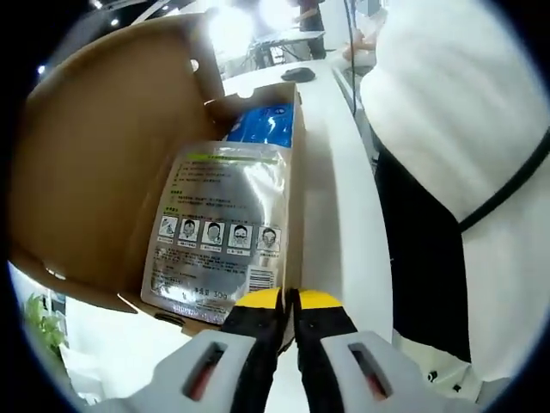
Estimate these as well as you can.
Along the viewing direction, how far away is the spot at pixel (189, 286), in centimetres?
12.2
what is distance between the spot at pixel (189, 286) and the spot at pixel (198, 181)
Report lengths in centimetres.
9.3
Checking: how far is the spot at pixel (182, 111) from my camera right now, in centimetres?
19.4
Length of the straight line joining the spot at pixel (280, 239) and the spot at pixel (347, 229), in centimetres?
9.0
distance camera the spot at pixel (320, 268)
Report lengths in centimetres.
17.7
